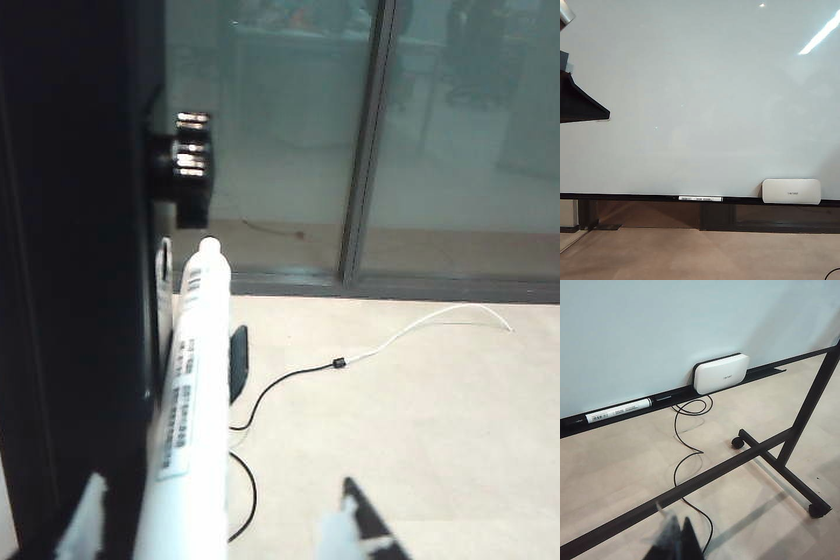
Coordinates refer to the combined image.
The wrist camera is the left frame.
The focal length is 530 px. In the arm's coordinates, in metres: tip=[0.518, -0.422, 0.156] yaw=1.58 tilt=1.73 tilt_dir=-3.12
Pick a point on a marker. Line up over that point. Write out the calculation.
Marker: pixel (192, 397)
Where the gripper would land: (223, 484)
Error right in the image ~ -0.009 m
Error up in the image ~ 0.016 m
Image right, in the arm's axes = (cos(yaw), sin(yaw)) = (cos(1.58), sin(1.58)) = (-0.009, 1.000)
Image up, in the arm's axes = (-sin(yaw), cos(yaw)) = (-1.000, -0.009)
Move = error right * image right + error up * image up = -0.009 * (-0.009, 1.000) + 0.016 * (-1.000, -0.009) = (-0.016, -0.009) m
New position = tip + move = (0.518, -0.422) + (-0.016, -0.009) = (0.502, -0.431) m
Distance to move = sqrt((-0.016)**2 + (-0.009)**2) = 0.018 m
Lined up to begin with (within 0.02 m)? 0.018 < 0.02, so yes
